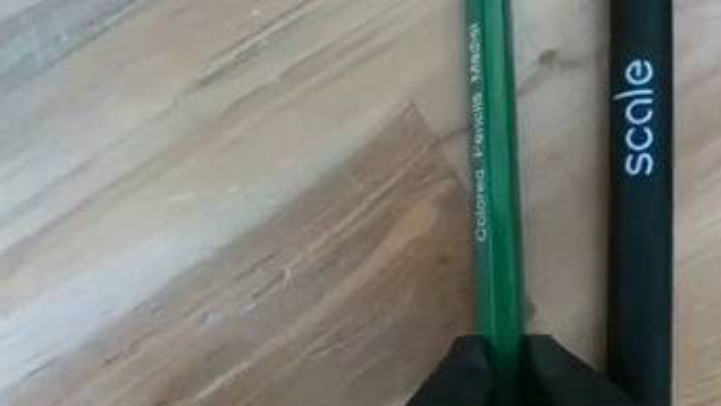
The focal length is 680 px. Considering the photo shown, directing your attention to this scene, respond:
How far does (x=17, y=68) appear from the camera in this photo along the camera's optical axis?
4.82 inches

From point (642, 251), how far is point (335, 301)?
0.161 feet

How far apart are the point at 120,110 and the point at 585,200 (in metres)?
0.078

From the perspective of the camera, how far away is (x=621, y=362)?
100 mm

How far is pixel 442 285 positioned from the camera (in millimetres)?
110

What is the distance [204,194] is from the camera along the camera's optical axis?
116 mm

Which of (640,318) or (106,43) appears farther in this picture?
(106,43)

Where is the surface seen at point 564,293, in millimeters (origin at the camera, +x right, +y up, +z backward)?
(33, -15, -107)

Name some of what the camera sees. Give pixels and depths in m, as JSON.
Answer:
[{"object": "green pencil", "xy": [486, 118], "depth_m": 0.109}]

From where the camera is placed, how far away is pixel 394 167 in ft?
0.371

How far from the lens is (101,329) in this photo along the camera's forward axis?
0.115 metres

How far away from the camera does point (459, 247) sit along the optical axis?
0.110 m

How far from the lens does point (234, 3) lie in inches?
4.71

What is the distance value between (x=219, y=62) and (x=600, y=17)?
0.210 ft

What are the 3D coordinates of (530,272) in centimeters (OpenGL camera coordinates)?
(2.8, -1.1, -10.8)

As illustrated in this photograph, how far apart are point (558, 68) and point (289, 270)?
56 millimetres
